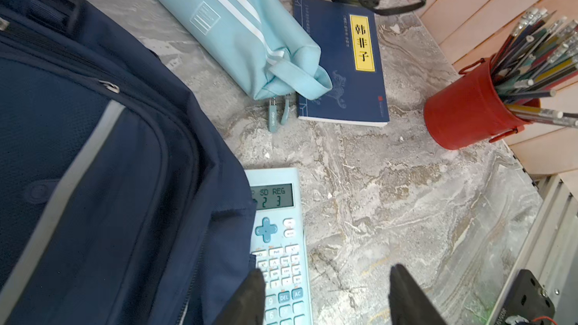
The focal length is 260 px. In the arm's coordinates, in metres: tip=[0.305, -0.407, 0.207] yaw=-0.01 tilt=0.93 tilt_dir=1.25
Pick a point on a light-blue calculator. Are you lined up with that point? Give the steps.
Light-blue calculator: pixel (280, 245)
Where the gripper would land if it went straight down: (250, 262)
Offset right in the image ~ 0.025 m
Offset up in the image ~ 0.014 m
Image right, in the arm's axes = (cos(yaw), sin(yaw)) = (cos(-0.01), sin(-0.01)) = (1.000, -0.010)
Image up, in the arm's axes = (-sin(yaw), cos(yaw)) = (0.010, 1.000)
Move = offset right * image right + offset up * image up = 0.025 * (1.000, -0.010) + 0.014 * (0.010, 1.000) = (0.025, 0.014) m
Target = tip + move = (0.305, -0.407) + (0.025, 0.014) = (0.330, -0.393) m
Distance to move = sqrt(0.025**2 + 0.014**2) = 0.029 m
Lined up (within 0.02 m)? 0.029 >= 0.02, so no
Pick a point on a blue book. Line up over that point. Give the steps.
Blue book: pixel (345, 63)
Where the gripper would land if it went straight down: (250, 262)
Offset right in the image ~ 0.105 m
Offset up in the image ~ 0.239 m
Image right, in the arm's axes = (cos(yaw), sin(yaw)) = (cos(-0.01), sin(-0.01)) = (1.000, -0.010)
Image up, in the arm's axes = (-sin(yaw), cos(yaw)) = (0.010, 1.000)
Move = offset right * image right + offset up * image up = 0.105 * (1.000, -0.010) + 0.239 * (0.010, 1.000) = (0.107, 0.238) m
Target = tip + move = (0.305, -0.407) + (0.107, 0.238) = (0.412, -0.169) m
Distance to move = sqrt(0.107**2 + 0.238**2) = 0.261 m
Lined up before moving (within 0.02 m)? 0.261 >= 0.02, so no
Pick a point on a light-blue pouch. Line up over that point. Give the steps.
Light-blue pouch: pixel (220, 7)
Where the gripper would land if it went straight down: (250, 262)
Offset right in the image ~ -0.064 m
Offset up in the image ~ 0.236 m
Image right, in the arm's axes = (cos(yaw), sin(yaw)) = (cos(-0.01), sin(-0.01)) = (1.000, -0.010)
Image up, in the arm's axes = (-sin(yaw), cos(yaw)) = (0.010, 1.000)
Move = offset right * image right + offset up * image up = -0.064 * (1.000, -0.010) + 0.236 * (0.010, 1.000) = (-0.062, 0.237) m
Target = tip + move = (0.305, -0.407) + (-0.062, 0.237) = (0.243, -0.170) m
Distance to move = sqrt((-0.062)**2 + 0.237**2) = 0.245 m
Lined up before moving (within 0.02 m)? 0.245 >= 0.02, so no
